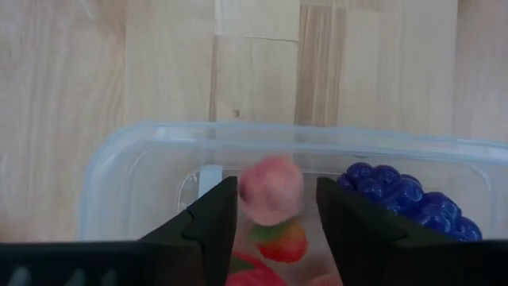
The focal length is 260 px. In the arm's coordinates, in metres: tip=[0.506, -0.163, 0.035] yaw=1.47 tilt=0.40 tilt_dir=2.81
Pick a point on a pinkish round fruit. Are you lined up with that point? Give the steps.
Pinkish round fruit: pixel (271, 189)
Going straight down, the gripper lands at: (278, 189)
Gap right in the image ~ -0.003 m
Gap up in the image ~ 0.000 m
Image right, in the arm's axes = (cos(yaw), sin(yaw)) = (cos(1.47), sin(1.47)) = (0.101, 0.995)
Image up, in the arm's axes = (-sin(yaw), cos(yaw)) = (-0.995, 0.101)
Move = gap right * image right + gap up * image up = -0.003 * (0.101, 0.995) + 0.000 * (-0.995, 0.101) = (0.000, -0.003) m
Target = tip + move = (0.506, -0.163) + (0.000, -0.003) = (0.506, -0.166) m
Length of the move = sqrt(0.000**2 + (-0.003)**2) = 0.003 m
Lined up (within 0.02 m)? 0.003 < 0.02, so yes
